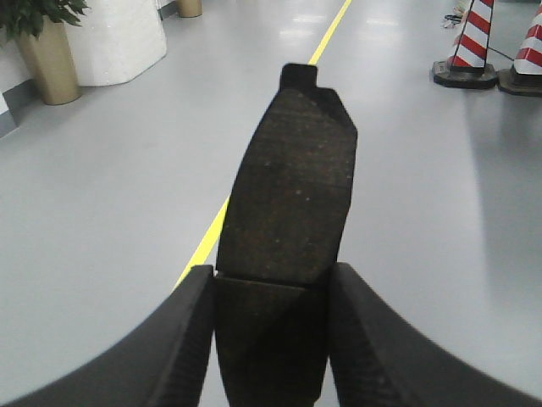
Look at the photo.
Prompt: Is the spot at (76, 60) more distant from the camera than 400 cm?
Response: no

